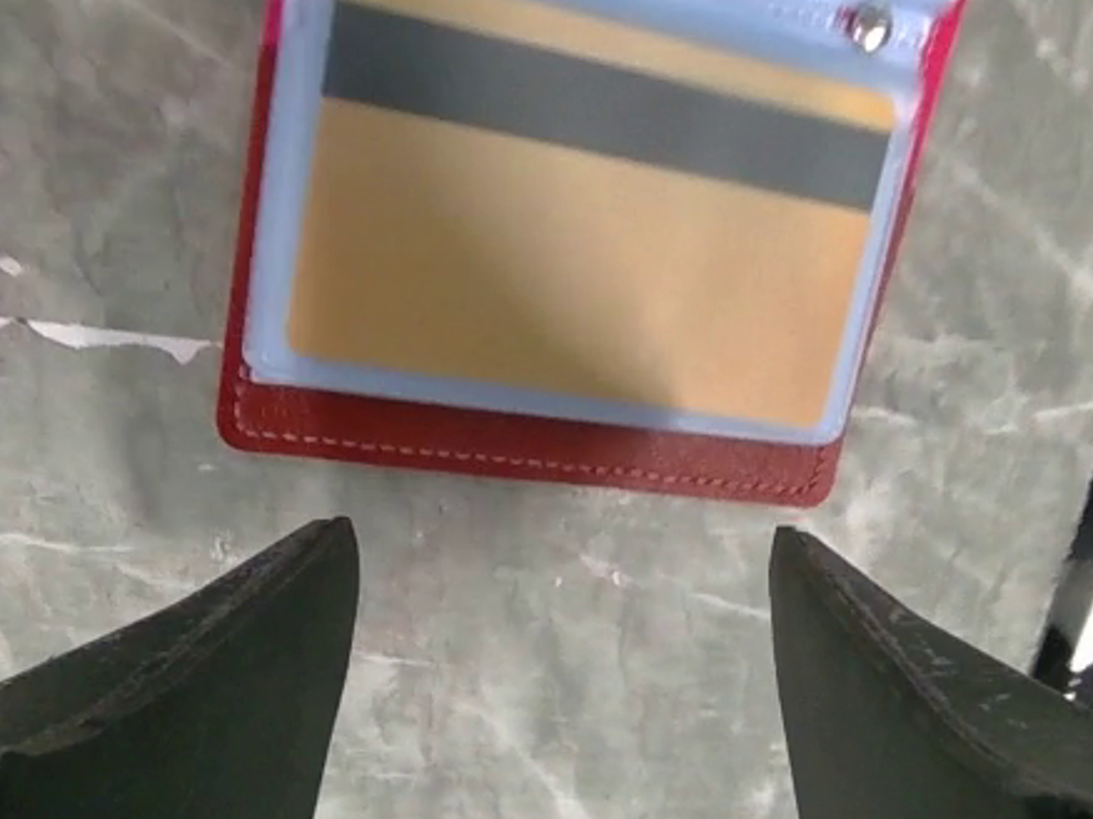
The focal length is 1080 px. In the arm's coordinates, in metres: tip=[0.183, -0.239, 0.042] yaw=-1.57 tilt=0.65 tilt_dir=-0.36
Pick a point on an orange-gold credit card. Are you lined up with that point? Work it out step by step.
Orange-gold credit card: pixel (590, 210)
Going straight down, the gripper lands at: (524, 482)
Gap right in the picture ≈ 0.009 m
Gap up in the picture ≈ 0.044 m
Picture right, in the arm's axes = (cos(yaw), sin(yaw)) = (cos(-1.57), sin(-1.57)) = (0.001, -1.000)
Picture up, in the arm's axes = (-sin(yaw), cos(yaw)) = (1.000, 0.001)
Move = gap right · picture right + gap up · picture up = 0.009 · (0.001, -1.000) + 0.044 · (1.000, 0.001) = (0.044, -0.009) m
Target = tip + move = (0.183, -0.239) + (0.044, -0.009) = (0.227, -0.248) m
Length of the move = √(0.044² + (-0.009)²) = 0.045 m
Lined up (within 0.02 m)? 0.045 ≥ 0.02, so no
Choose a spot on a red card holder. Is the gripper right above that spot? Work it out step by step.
Red card holder: pixel (280, 418)
Going straight down, the gripper lands at: (524, 482)
Gap right in the picture ≈ -0.037 m
Gap up in the picture ≈ 0.014 m
Picture right, in the arm's axes = (cos(yaw), sin(yaw)) = (cos(-1.57), sin(-1.57)) = (0.001, -1.000)
Picture up, in the arm's axes = (-sin(yaw), cos(yaw)) = (1.000, 0.001)
Move = gap right · picture right + gap up · picture up = -0.037 · (0.001, -1.000) + 0.014 · (1.000, 0.001) = (0.014, 0.037) m
Target = tip + move = (0.183, -0.239) + (0.014, 0.037) = (0.197, -0.202) m
Length of the move = √(0.014² + 0.037²) = 0.040 m
Lined up (within 0.02 m)? 0.040 ≥ 0.02, so no
